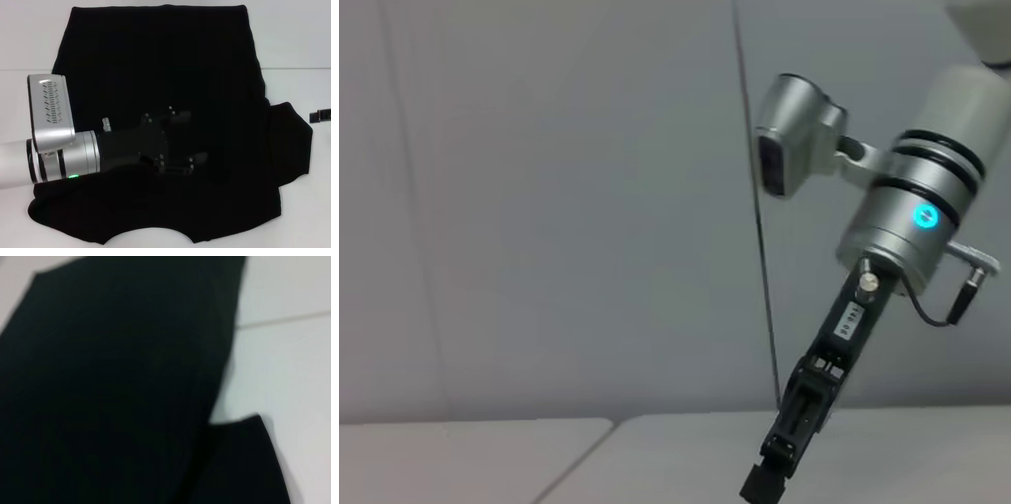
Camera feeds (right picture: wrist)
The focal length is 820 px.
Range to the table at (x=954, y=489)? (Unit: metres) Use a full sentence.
From the lens, the table at (x=954, y=489) is about 0.590m away.

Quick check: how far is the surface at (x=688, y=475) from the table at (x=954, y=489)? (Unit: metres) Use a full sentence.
In the real scene, the surface at (x=688, y=475) and the table at (x=954, y=489) are separated by 0.209m, point to point.

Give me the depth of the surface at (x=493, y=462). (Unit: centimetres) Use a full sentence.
The camera is separated from the surface at (x=493, y=462) by 77.0cm.

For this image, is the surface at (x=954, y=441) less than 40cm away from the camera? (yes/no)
no

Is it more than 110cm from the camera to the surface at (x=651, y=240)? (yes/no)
no

